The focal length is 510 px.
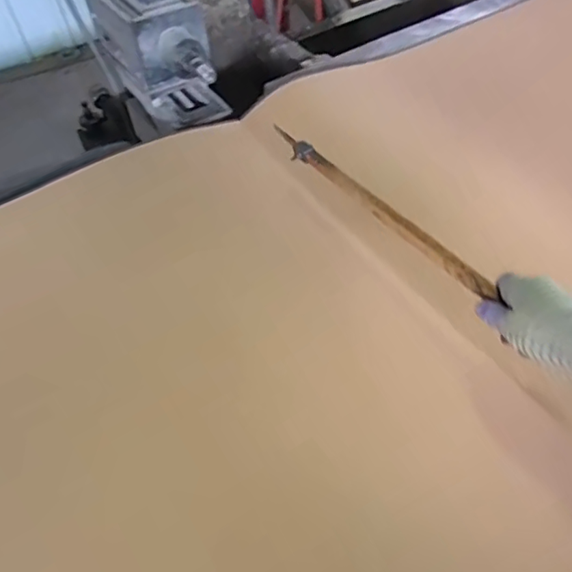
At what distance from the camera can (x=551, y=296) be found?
45.9 cm

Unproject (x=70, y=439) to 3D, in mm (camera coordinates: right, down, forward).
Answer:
(-198, 142, 476)

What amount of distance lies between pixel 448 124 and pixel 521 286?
851 mm

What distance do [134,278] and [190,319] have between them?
77mm

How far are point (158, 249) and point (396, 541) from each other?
435 mm

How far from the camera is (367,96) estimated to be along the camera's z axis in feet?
3.936

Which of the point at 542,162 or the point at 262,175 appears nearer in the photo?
the point at 262,175

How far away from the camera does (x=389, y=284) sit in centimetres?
74.9

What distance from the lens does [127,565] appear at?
0.441 meters

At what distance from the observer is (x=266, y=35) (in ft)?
4.449

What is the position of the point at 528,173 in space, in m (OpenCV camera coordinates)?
(0.565, -0.260, 1.185)

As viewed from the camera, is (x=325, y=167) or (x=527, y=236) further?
(x=527, y=236)

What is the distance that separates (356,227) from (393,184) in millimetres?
455

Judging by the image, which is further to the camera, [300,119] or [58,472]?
[300,119]

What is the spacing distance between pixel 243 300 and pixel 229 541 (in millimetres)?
275

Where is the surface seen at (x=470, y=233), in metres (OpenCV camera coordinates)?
(0.432, -0.122, 1.189)

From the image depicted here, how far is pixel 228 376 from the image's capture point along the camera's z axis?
23.90 inches

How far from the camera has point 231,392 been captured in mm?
601

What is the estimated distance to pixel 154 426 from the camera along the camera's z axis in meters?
0.540

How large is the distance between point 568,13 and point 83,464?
160.9 cm

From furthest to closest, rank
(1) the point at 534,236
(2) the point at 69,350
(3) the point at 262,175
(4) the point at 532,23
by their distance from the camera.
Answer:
(4) the point at 532,23, (1) the point at 534,236, (3) the point at 262,175, (2) the point at 69,350

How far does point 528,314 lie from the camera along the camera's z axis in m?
0.458

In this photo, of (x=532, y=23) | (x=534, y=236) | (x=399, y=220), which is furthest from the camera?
(x=532, y=23)
